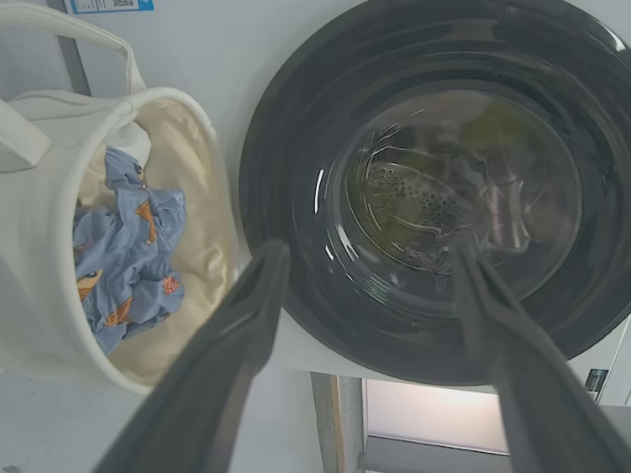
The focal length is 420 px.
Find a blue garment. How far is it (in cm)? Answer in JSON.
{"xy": [127, 235], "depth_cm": 37.7}
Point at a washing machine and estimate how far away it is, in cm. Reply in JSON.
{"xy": [534, 86], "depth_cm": 41.8}
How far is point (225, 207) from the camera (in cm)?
52.9
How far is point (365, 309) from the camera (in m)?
0.561
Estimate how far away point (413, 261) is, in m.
0.589
